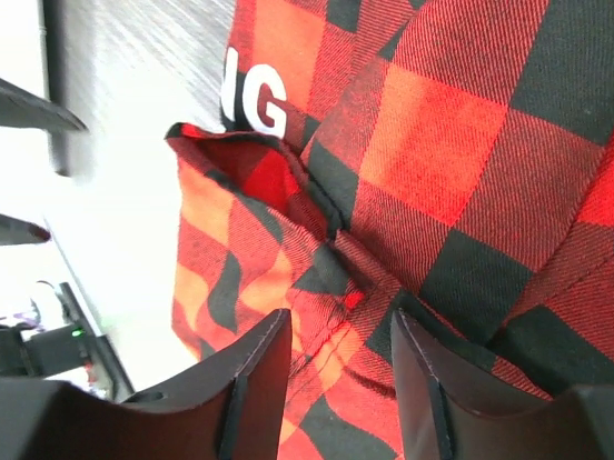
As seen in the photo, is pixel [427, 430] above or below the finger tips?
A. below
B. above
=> A
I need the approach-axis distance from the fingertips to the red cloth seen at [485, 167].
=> 2.1 cm
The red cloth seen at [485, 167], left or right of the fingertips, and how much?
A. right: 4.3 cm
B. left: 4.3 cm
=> A
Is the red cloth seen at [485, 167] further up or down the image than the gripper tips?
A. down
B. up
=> B
